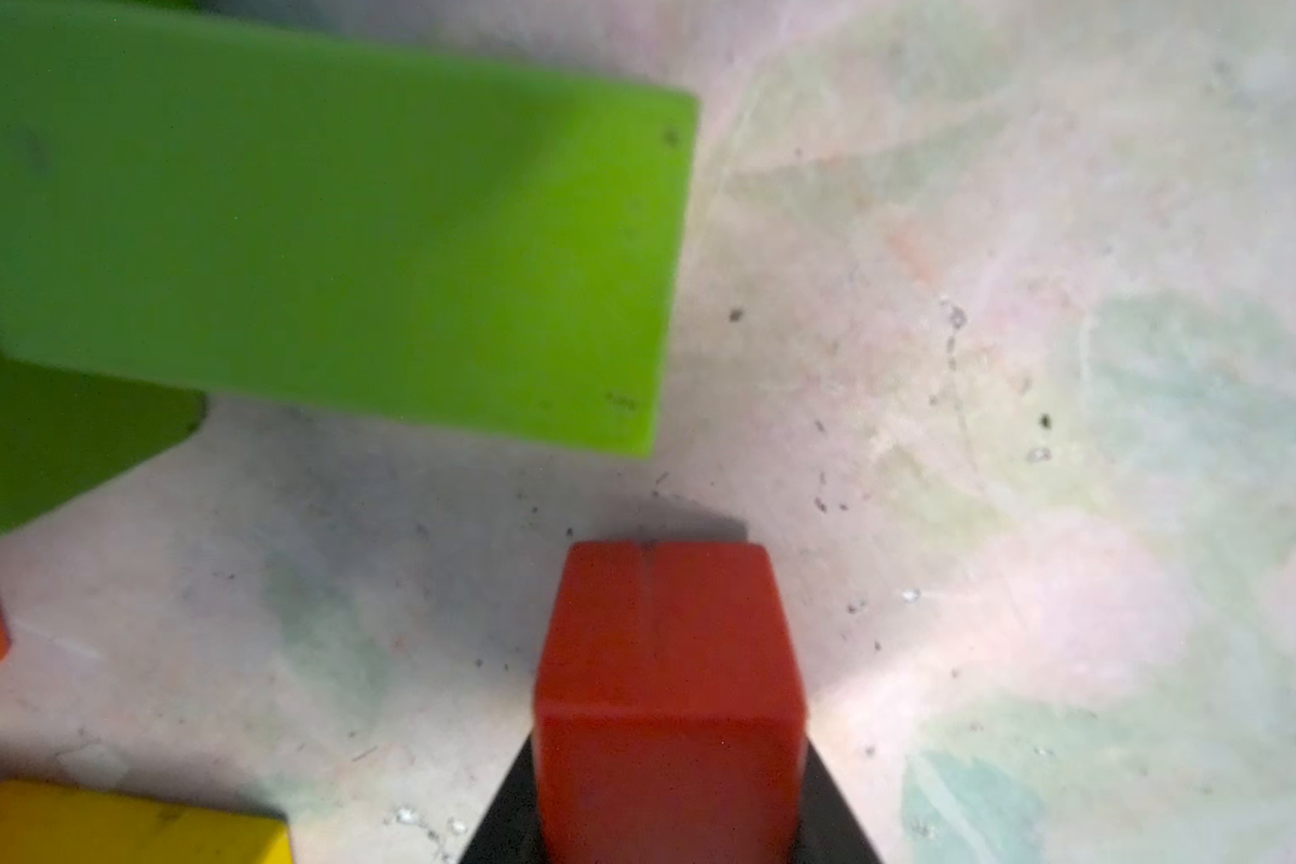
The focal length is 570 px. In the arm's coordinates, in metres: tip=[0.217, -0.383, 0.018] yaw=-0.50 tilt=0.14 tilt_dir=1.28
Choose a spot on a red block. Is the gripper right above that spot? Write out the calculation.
Red block: pixel (702, 797)
Spot straight below the gripper: (670, 689)
Offset right in the image ≈ 0.003 m
Offset up in the image ≈ 0.017 m (as if seen from straight overhead; perspective puts the point's pixel below the landing spot)
Image right, in the arm's axes = (cos(yaw), sin(yaw)) = (cos(-0.50), sin(-0.50)) = (0.878, -0.479)
Image up, in the arm's axes = (-sin(yaw), cos(yaw)) = (0.479, 0.878)
Move = offset right × image right + offset up × image up = 0.003 × (0.878, -0.479) + 0.017 × (0.479, 0.878) = (0.011, 0.013) m
New position = tip + move = (0.217, -0.383) + (0.011, 0.013) = (0.228, -0.370) m
Length of the move = √(0.011² + 0.013²) = 0.017 m
Lined up (within 0.02 m)? 0.017 < 0.02, so yes
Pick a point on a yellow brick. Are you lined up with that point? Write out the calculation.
Yellow brick: pixel (35, 823)
Spot straight below the gripper: (670, 689)
Offset right in the image ≈ -0.117 m
Offset up in the image ≈ -0.028 m
Image right, in the arm's axes = (cos(yaw), sin(yaw)) = (cos(-0.50), sin(-0.50)) = (0.878, -0.479)
Image up, in the arm's axes = (-sin(yaw), cos(yaw)) = (0.479, 0.878)
Move = offset right × image right + offset up × image up = -0.117 × (0.878, -0.479) + (-0.028) × (0.479, 0.878) = (-0.116, 0.031) m
New position = tip + move = (0.217, -0.383) + (-0.116, 0.031) = (0.101, -0.352) m
Length of the move = √((-0.116)² + 0.031²) = 0.120 m
Lined up (within 0.02 m)? 0.120 ≥ 0.02, so no
